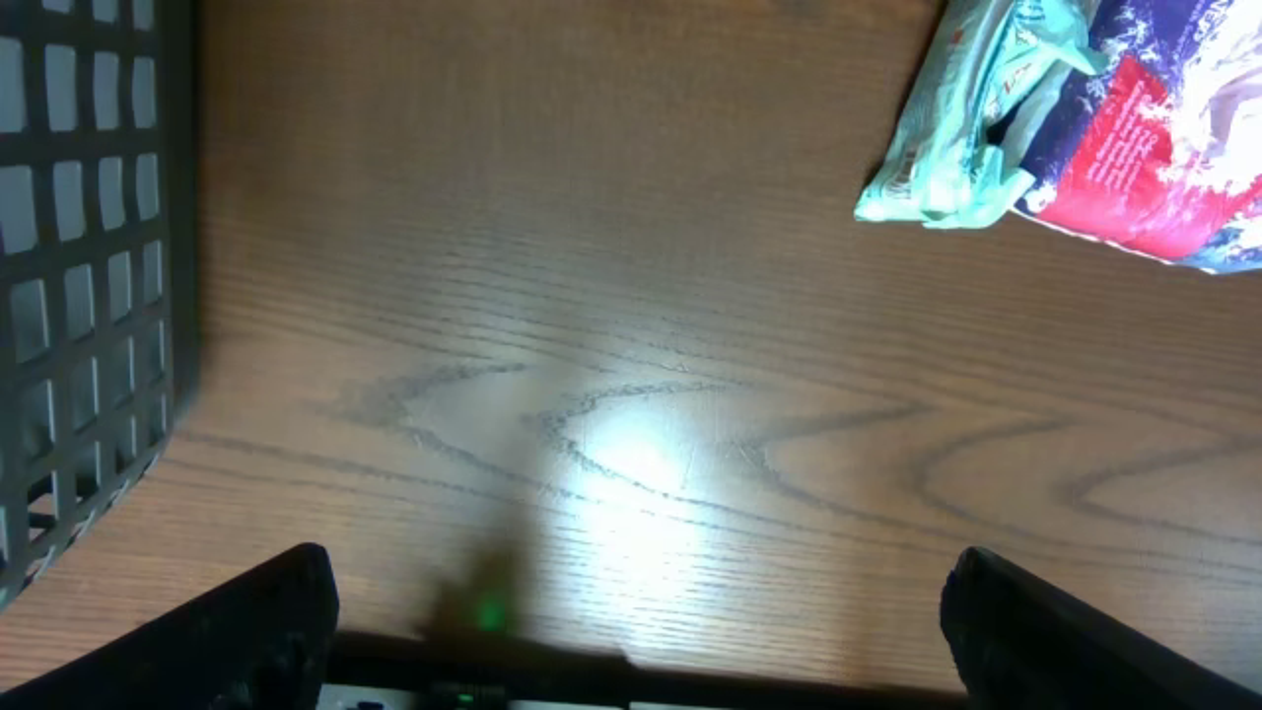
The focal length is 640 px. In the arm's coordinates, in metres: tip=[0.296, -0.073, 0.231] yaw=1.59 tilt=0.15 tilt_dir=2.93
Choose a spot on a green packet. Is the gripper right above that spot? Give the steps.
Green packet: at (949, 186)
Spot straight below the gripper: (618, 278)
Gap right in the picture: about 0.134 m
Gap up in the picture: about 0.049 m
Picture right, in the arm's axes = (cos(yaw), sin(yaw)) = (cos(1.59), sin(1.59)) = (-0.019, 1.000)
Picture up, in the arm's axes = (-sin(yaw), cos(yaw)) = (-1.000, -0.019)
Move = gap right * picture right + gap up * picture up = 0.134 * (-0.019, 1.000) + 0.049 * (-1.000, -0.019) = (-0.052, 0.133) m
New position = tip + move = (0.296, -0.073) + (-0.052, 0.133) = (0.244, 0.060) m
Length of the move = sqrt((-0.052)^2 + 0.133^2) = 0.143 m
Lined up (within 0.02 m)? 0.143 >= 0.02, so no
